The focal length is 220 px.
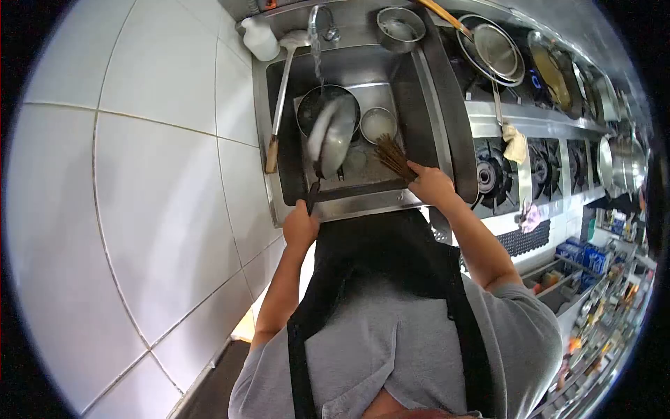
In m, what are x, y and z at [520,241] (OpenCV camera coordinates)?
(1.760, 0.332, 1.450)

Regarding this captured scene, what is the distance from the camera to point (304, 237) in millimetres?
527

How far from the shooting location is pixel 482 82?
0.508 m

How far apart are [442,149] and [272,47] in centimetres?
65.3

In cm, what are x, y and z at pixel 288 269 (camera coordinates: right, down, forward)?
(-11.1, 14.7, 48.1)

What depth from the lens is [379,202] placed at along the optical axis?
63.7cm

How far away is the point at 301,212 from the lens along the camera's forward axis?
1.851ft

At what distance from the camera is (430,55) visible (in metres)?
0.541

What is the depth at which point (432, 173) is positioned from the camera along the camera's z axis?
0.495 metres

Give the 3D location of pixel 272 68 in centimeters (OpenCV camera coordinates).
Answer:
(-21.6, -47.3, 59.9)

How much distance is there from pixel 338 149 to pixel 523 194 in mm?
796

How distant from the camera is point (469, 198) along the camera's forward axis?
1.710 feet

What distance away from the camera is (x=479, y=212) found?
67.1cm

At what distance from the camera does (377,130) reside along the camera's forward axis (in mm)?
986

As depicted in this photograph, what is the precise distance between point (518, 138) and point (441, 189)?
539 millimetres
